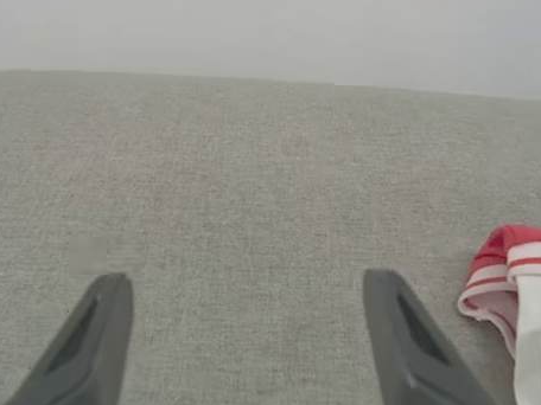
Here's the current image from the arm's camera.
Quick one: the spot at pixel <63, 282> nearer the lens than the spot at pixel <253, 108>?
yes
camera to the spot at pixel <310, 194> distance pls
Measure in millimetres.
It's about 309 mm away.
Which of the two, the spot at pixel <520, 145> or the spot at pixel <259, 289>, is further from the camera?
The spot at pixel <520, 145>, it's more distant.
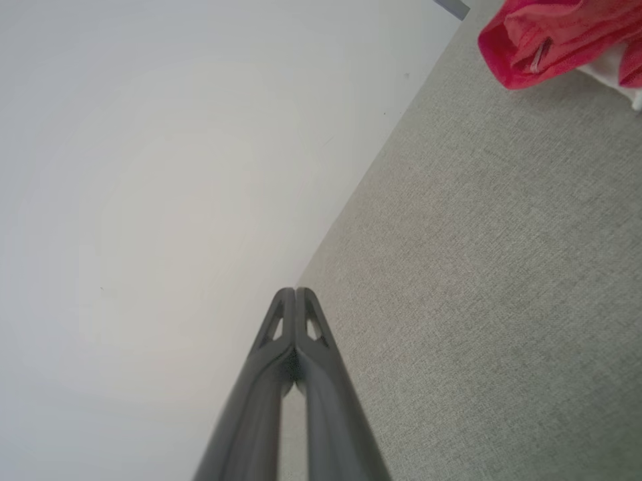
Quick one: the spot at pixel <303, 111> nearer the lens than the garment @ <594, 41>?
no
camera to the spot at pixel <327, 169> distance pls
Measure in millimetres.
It's about 600 mm away.
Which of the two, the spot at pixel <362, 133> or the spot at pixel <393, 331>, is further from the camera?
The spot at pixel <362, 133>, it's more distant.
